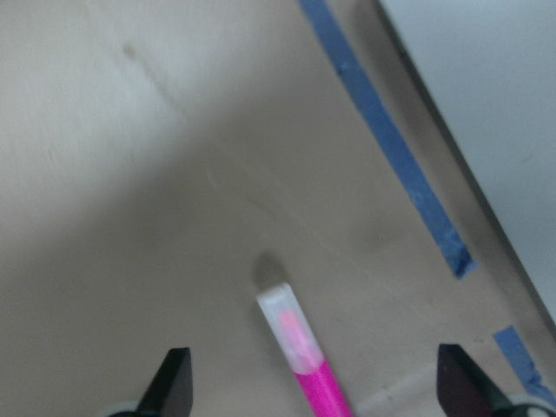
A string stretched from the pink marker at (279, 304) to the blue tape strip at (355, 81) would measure 0.102 m.
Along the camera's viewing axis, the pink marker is 0.179 m out.
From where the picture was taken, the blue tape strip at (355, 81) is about 0.170 m away.
